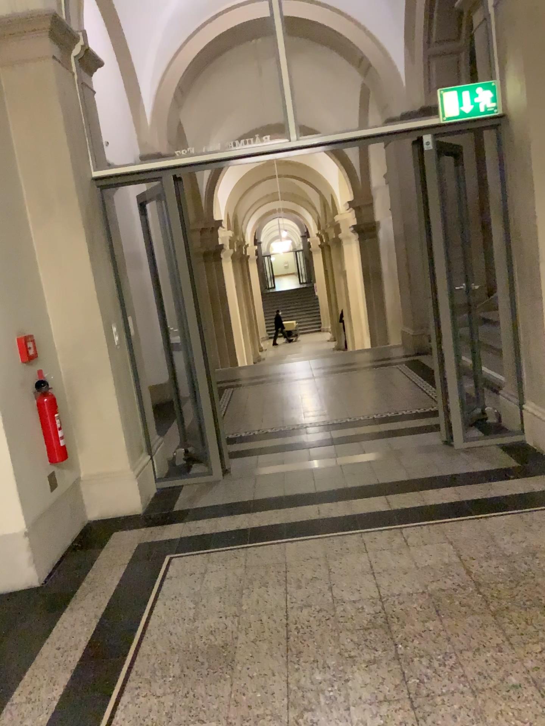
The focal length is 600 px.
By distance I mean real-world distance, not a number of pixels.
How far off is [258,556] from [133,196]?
2.70m

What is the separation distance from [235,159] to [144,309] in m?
1.45

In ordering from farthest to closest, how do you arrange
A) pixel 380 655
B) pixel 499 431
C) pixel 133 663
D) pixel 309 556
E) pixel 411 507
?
pixel 499 431 → pixel 411 507 → pixel 309 556 → pixel 133 663 → pixel 380 655

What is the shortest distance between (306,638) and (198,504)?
5.43 ft

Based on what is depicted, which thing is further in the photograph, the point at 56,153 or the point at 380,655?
the point at 56,153

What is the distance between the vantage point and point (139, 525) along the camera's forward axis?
3.66 metres

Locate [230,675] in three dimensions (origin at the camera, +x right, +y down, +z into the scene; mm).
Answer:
(-149, 1153, 2170)

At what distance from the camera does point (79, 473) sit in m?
3.80

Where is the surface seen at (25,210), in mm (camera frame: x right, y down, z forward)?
(-1426, -844, 3500)

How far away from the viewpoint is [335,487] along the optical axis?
380 centimetres

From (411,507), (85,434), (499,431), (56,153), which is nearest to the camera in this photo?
(411,507)

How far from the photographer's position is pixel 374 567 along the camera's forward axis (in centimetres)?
278

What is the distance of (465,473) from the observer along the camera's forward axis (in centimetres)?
370

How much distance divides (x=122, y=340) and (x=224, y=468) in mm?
1221

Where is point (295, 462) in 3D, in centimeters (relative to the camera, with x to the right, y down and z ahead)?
(18, 78, 440)

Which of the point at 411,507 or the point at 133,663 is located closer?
the point at 133,663

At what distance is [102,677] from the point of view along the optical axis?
227 cm

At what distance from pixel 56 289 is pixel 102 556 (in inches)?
62.9

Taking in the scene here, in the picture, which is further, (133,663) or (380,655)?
(133,663)

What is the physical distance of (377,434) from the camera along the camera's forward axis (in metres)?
4.78

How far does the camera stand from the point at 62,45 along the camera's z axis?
139 inches

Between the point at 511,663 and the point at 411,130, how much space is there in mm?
3097

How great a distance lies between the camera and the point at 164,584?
114 inches
